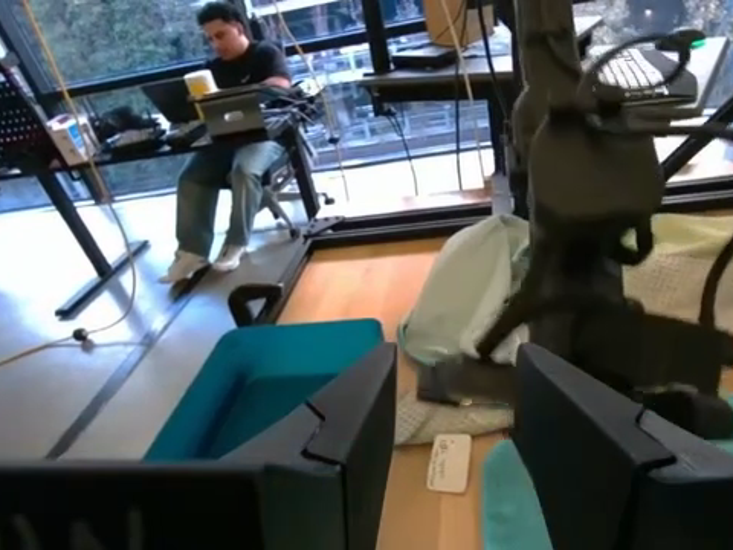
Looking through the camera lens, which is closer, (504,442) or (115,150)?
(504,442)

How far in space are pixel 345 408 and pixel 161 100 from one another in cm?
264.5

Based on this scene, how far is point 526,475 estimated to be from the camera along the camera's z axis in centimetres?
40.4

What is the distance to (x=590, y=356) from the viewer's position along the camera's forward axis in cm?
25.2

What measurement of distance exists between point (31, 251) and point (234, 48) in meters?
2.194

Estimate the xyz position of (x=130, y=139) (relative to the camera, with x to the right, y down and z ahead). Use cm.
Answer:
(-99.6, -57.5, 220.6)

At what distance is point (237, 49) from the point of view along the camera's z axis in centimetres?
272.2

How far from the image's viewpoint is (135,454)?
5.904ft

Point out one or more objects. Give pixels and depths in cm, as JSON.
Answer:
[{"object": "person", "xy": [238, 63], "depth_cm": 261.0}]

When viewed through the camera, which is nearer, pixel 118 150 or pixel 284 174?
pixel 118 150

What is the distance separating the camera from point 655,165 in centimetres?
22.7

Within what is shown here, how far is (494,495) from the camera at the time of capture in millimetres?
396

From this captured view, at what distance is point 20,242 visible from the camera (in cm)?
389.9

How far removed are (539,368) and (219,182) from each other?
2.695 m

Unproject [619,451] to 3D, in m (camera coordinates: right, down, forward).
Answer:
(0.033, 0.023, 0.060)

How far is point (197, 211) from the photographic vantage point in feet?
8.799

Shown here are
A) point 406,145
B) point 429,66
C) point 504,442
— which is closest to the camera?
point 504,442

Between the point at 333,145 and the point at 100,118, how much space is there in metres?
1.390
